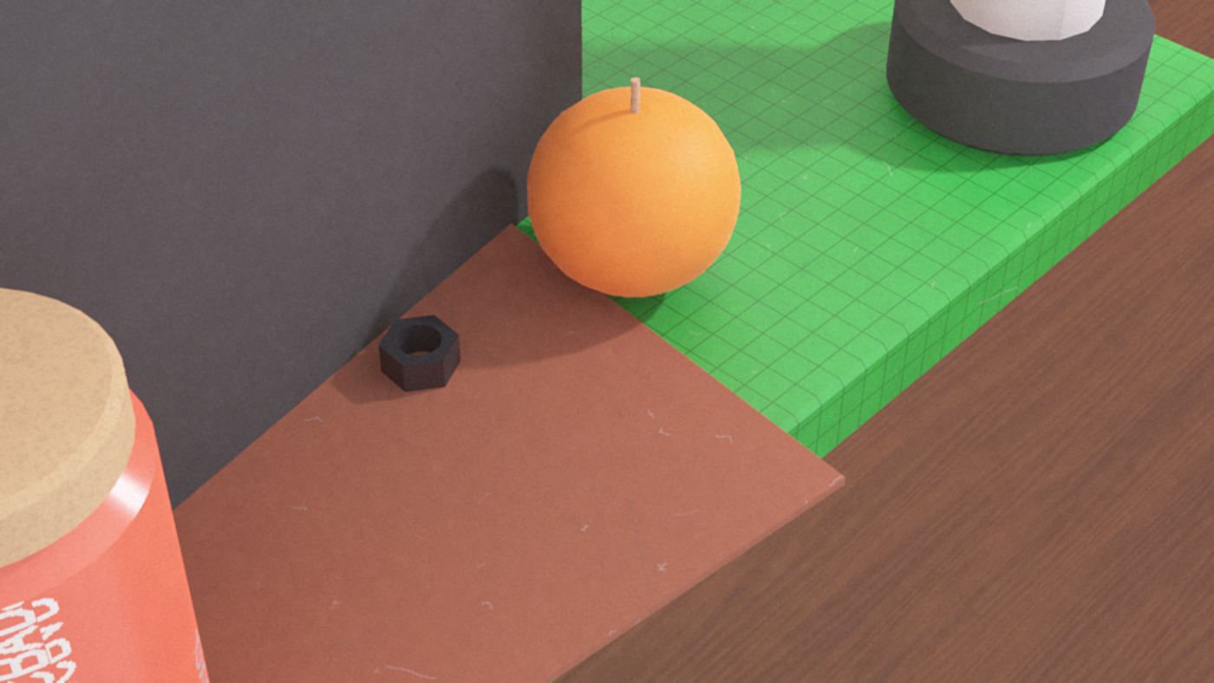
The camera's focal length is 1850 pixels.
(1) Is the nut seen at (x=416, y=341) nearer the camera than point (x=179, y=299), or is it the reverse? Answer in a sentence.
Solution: Point (x=179, y=299) is closer to the camera.
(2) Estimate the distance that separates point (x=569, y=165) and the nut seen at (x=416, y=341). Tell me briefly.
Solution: Roughly 6.5 cm in a straight line.
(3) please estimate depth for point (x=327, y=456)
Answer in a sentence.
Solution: It's 48.7 cm away.
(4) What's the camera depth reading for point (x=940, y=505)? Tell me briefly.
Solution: Roughly 160.7 cm.
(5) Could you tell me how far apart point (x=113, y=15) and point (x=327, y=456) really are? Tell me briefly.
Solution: Best guess: 14.4 cm.
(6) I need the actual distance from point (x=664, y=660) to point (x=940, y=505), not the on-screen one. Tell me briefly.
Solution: Roughly 29.8 cm in a straight line.
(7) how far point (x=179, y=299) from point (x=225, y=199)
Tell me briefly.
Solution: Straight line: 2.6 cm.
